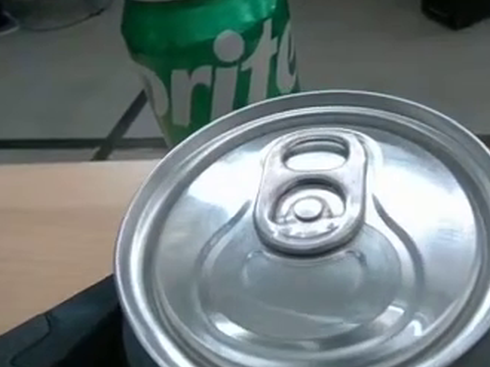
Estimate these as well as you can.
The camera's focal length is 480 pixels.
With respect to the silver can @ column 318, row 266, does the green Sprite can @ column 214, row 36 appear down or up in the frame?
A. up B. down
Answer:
A
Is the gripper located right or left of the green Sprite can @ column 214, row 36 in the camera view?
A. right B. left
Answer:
A
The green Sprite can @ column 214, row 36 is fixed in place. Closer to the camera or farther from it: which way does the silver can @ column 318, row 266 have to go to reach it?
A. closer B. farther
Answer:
B
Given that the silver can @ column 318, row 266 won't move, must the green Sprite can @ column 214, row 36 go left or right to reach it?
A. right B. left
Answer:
A
